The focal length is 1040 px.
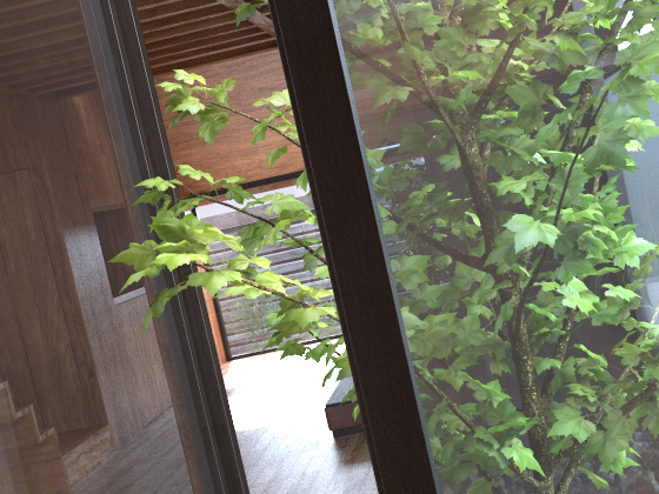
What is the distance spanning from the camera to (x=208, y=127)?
2.54 m

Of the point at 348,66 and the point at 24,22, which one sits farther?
the point at 24,22

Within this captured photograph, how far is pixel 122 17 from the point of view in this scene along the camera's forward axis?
3.05 metres

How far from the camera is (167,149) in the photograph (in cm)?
310

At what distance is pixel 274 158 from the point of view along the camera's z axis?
95.4 inches

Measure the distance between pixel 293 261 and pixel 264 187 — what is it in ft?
2.37

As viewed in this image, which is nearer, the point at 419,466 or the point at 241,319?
the point at 419,466

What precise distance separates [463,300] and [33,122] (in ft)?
5.50

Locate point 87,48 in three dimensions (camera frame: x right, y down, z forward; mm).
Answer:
(-641, -528, 2830)

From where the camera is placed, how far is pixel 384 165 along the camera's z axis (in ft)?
3.05

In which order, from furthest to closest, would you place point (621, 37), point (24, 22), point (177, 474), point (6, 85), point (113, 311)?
point (177, 474), point (113, 311), point (24, 22), point (6, 85), point (621, 37)

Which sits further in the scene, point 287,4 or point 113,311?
point 113,311

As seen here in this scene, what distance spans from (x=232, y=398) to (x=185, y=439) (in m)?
4.75

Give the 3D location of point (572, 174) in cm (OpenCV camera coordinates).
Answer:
(21, -6, 91)

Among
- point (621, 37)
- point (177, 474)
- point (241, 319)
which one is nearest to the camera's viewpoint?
point (621, 37)

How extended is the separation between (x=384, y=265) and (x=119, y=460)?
1.68 metres

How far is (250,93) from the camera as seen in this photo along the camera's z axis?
8.34 m

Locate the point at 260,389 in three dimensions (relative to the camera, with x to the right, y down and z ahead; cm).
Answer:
(-50, 105, 770)

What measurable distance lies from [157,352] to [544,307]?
2.05 m

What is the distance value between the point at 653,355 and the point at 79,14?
2253 mm

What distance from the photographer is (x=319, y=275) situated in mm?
1945

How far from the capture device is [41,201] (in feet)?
7.65

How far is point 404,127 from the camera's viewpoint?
3.03 ft
